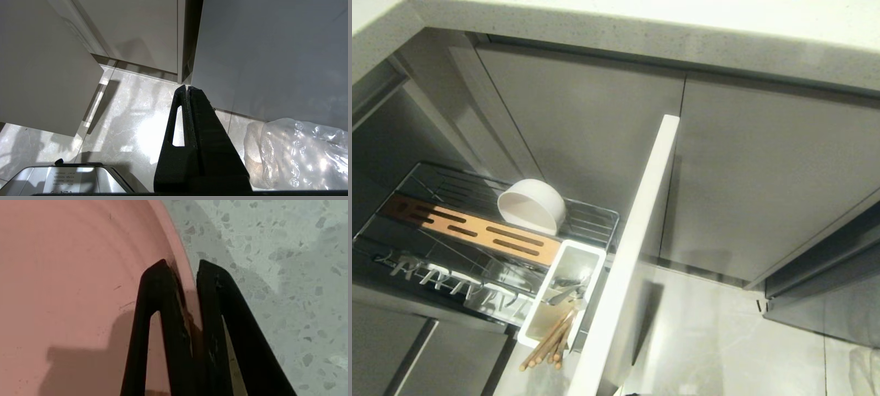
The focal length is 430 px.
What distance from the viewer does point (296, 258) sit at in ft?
0.482

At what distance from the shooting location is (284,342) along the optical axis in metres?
0.138

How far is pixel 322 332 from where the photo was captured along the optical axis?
0.137 meters

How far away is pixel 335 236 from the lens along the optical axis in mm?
146

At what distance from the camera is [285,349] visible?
0.452ft

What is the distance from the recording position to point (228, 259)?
15.1 cm

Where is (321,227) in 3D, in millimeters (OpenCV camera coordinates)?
(50, -24, 148)

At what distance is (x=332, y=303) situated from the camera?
0.139 metres

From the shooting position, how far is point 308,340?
138 millimetres

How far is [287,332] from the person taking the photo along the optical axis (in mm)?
139
